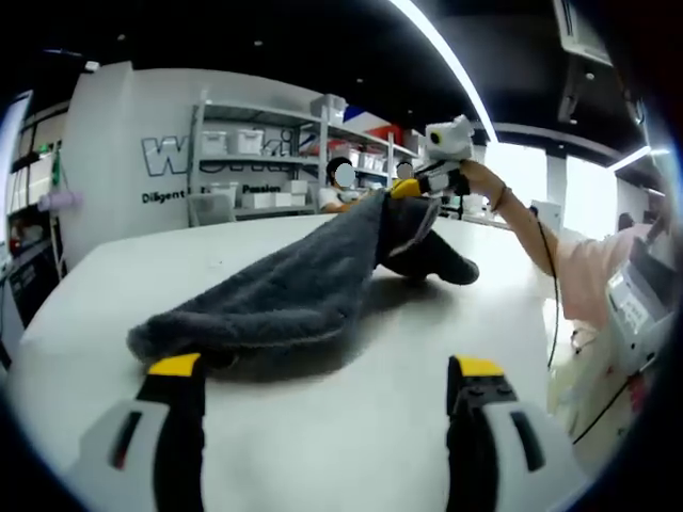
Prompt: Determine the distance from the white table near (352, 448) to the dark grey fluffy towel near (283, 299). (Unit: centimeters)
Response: 15.3

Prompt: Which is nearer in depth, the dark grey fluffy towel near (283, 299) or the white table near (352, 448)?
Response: white table

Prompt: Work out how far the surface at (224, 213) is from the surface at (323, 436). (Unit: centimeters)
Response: 146.1

